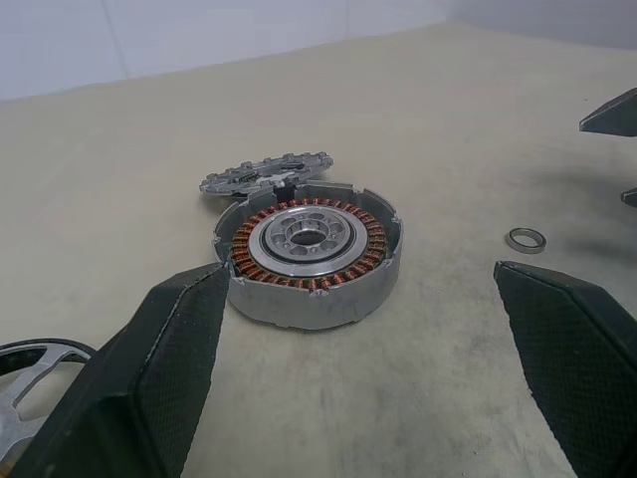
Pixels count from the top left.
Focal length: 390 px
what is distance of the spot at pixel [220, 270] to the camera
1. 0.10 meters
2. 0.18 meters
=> 1. 0.10 meters
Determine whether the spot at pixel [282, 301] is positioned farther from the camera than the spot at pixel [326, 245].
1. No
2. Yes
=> 1. No
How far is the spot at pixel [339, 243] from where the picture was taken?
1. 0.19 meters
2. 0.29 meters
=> 1. 0.19 meters
